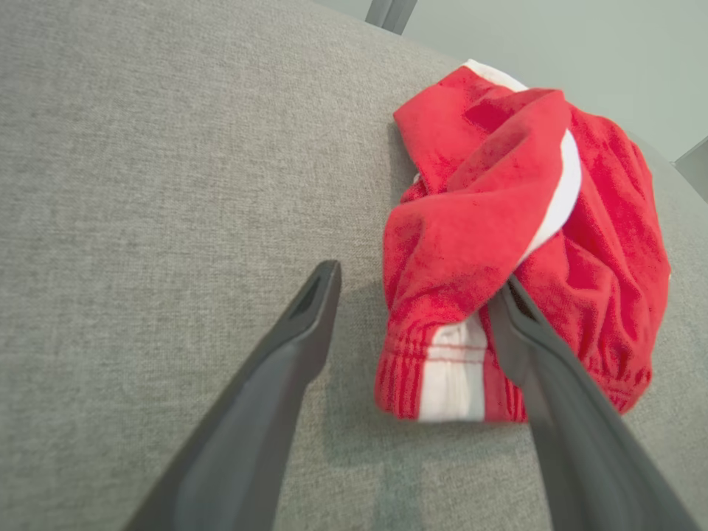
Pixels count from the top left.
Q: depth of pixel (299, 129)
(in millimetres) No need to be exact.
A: about 177 mm
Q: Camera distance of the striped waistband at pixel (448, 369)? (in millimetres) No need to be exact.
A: about 100 mm
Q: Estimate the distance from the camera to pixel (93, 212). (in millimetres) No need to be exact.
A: about 122 mm
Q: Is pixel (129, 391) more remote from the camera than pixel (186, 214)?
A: no
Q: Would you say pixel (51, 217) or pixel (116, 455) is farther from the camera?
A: pixel (51, 217)
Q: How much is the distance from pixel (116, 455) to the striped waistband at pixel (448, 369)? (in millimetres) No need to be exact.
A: about 87 mm
